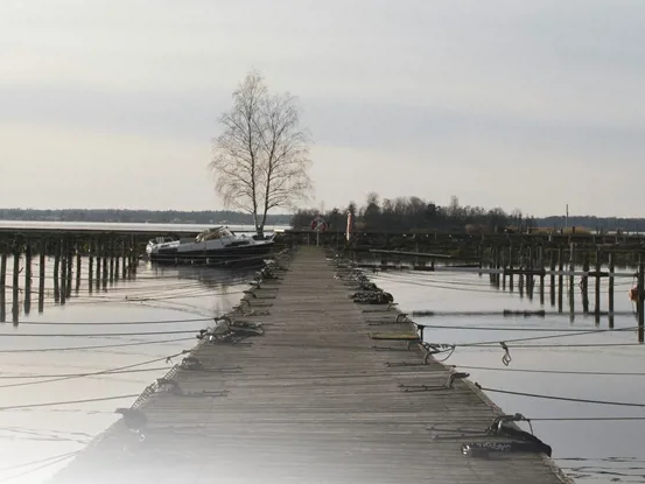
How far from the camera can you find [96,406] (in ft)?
55.1

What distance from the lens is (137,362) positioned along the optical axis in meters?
21.1

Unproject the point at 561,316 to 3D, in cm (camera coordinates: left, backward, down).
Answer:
(-734, -3268, 229)

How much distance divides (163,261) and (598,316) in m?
30.1

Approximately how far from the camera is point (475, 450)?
9434 millimetres

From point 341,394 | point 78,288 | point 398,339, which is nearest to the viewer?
point 341,394

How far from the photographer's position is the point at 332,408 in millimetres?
11461

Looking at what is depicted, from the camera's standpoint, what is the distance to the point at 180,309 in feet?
107

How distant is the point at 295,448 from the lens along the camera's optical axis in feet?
31.9

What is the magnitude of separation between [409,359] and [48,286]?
32091 mm

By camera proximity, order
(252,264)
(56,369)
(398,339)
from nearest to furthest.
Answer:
1. (398,339)
2. (56,369)
3. (252,264)

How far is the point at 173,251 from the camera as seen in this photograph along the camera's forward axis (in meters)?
56.3

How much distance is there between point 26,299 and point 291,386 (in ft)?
67.4

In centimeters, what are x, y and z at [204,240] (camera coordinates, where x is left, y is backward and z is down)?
(618, -5616, -6)

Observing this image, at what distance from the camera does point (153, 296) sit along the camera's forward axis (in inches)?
1480

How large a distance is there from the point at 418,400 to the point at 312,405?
1.21 metres

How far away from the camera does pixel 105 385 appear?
18.7 metres

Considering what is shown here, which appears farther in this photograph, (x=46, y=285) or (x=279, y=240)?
(x=279, y=240)

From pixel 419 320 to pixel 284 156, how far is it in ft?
122

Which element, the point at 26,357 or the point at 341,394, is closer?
the point at 341,394

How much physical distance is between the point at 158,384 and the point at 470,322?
62.3 ft

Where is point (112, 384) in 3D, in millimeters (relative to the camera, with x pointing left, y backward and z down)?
(3670, -18728, 2488)

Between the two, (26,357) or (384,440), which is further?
(26,357)
